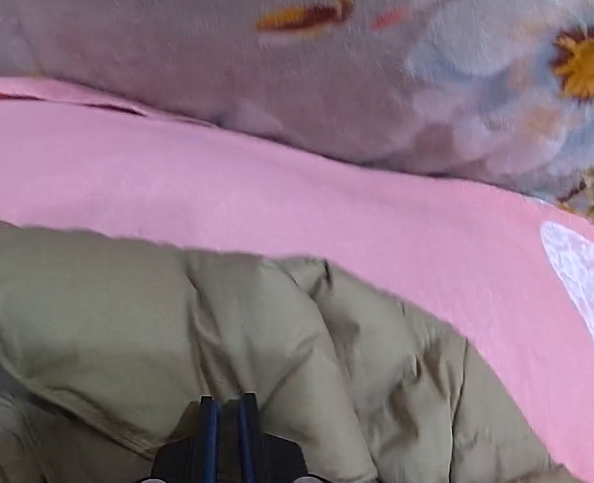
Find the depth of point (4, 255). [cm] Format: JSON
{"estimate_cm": 11.9}
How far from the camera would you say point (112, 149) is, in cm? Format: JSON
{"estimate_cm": 23.8}
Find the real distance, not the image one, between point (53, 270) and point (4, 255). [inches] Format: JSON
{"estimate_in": 0.9}
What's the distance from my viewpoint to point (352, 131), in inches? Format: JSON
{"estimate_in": 11.5}
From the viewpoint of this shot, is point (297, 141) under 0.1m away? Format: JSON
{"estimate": false}
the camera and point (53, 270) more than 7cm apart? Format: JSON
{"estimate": true}
